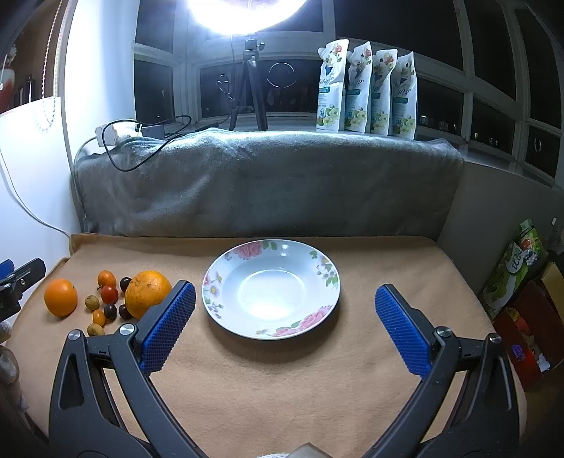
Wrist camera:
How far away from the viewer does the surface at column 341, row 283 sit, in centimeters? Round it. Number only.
30
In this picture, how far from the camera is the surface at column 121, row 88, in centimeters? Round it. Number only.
44
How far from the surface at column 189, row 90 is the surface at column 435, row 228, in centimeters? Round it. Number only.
115
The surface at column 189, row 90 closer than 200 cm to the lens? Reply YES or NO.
YES
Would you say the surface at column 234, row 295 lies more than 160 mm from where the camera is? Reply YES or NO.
YES
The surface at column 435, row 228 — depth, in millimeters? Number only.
359
